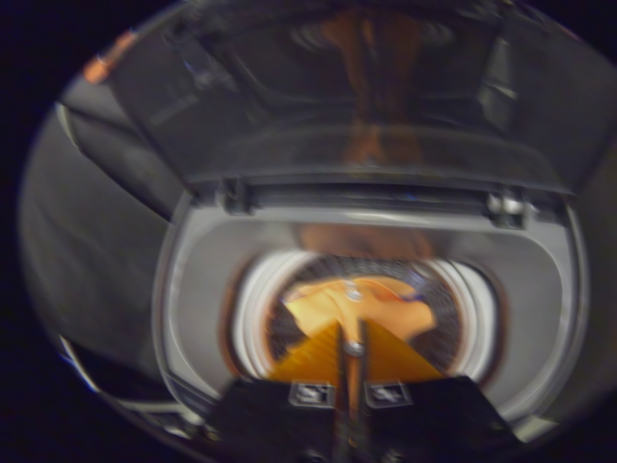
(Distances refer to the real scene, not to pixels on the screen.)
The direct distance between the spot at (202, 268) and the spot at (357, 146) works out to 18.3 cm.
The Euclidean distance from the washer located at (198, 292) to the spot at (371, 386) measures 18.6 cm.
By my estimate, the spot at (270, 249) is 23.6 cm from the camera.
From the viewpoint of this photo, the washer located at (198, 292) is 19.5 cm away.
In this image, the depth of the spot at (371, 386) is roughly 6.2 cm.
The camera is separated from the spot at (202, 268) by 20.3 cm.
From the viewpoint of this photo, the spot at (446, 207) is 14.0 cm away.
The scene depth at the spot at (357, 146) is 13.1 cm.
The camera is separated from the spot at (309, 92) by 10.1 cm.
